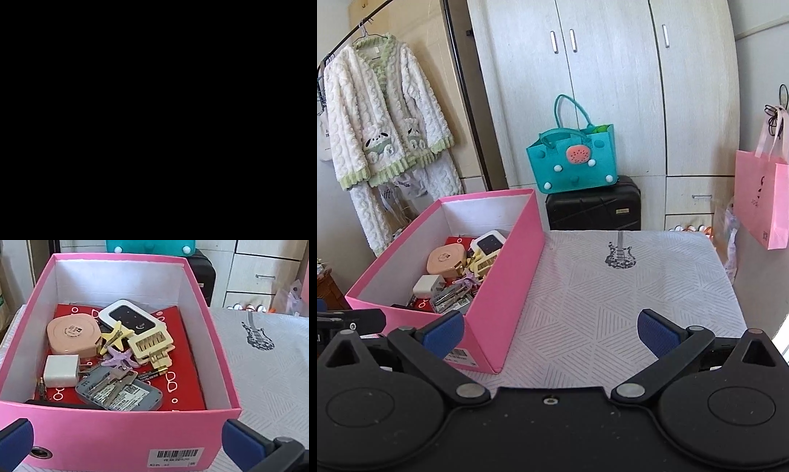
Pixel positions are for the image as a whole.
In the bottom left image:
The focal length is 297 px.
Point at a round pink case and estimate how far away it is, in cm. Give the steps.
Location: (73, 336)
Endpoints: (47, 335), (100, 335)
Span in pixels = 100 - 47 = 53 px
Physical span ~ 7.3 cm
Depth = focal length * physical span / span in pixels = 297 * 7.3 / 53 = 40.9 cm
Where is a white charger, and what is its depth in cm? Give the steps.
Location: (61, 371)
Endpoints: (43, 371), (78, 371)
Span in pixels = 78 - 43 = 35 px
Physical span ~ 4.4 cm
Depth = focal length * physical span / span in pixels = 297 * 4.4 / 35 = 37.3 cm
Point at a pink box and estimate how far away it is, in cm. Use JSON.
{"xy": [116, 437], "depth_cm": 23.5}
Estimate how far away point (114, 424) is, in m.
0.222
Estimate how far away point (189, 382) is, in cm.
34.3
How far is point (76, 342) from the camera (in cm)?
38.6
